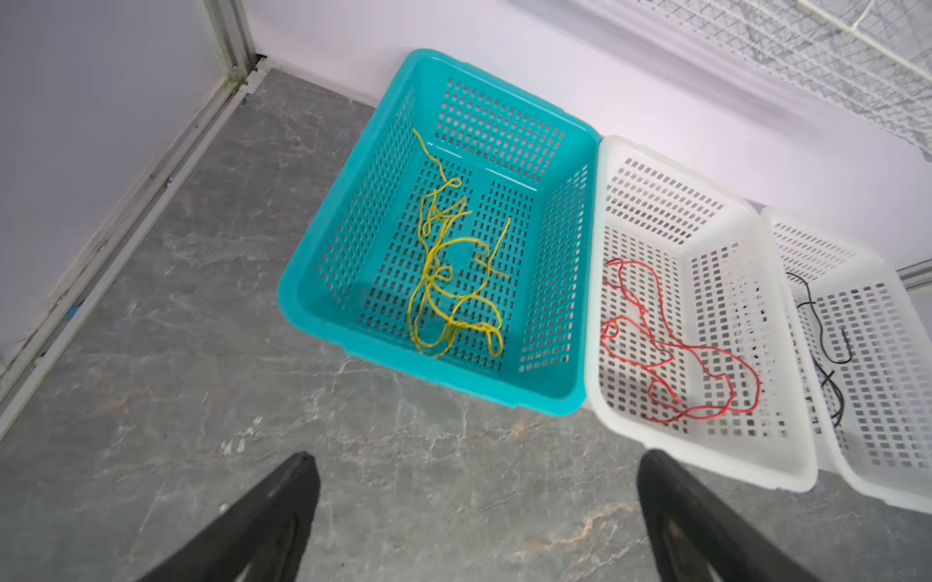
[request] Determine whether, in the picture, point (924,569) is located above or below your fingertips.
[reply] below
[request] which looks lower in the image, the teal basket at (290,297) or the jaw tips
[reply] the jaw tips
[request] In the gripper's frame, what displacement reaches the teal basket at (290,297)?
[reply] left 13.2cm, down 2.8cm and forward 15.4cm
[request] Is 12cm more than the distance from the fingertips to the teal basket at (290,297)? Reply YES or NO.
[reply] NO
